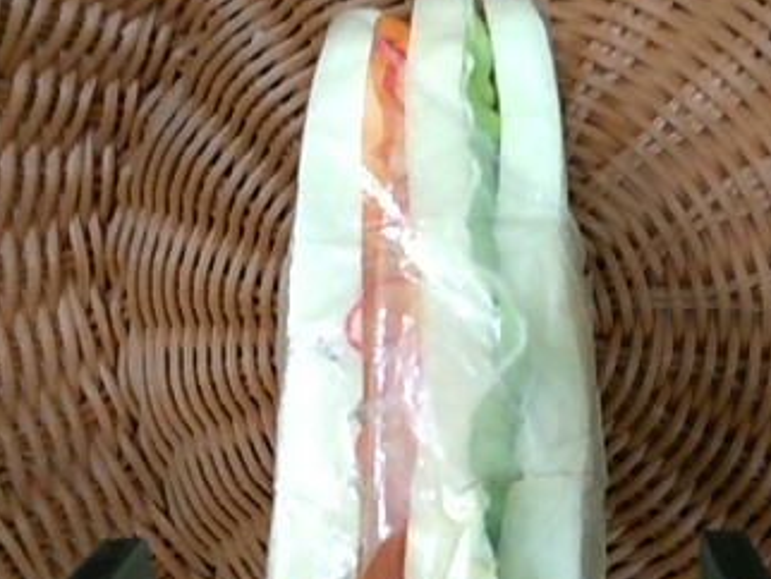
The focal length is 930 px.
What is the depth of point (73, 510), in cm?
24.4
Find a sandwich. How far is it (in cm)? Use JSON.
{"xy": [436, 534], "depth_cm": 13.1}
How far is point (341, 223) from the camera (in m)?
0.17
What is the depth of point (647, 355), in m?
0.22
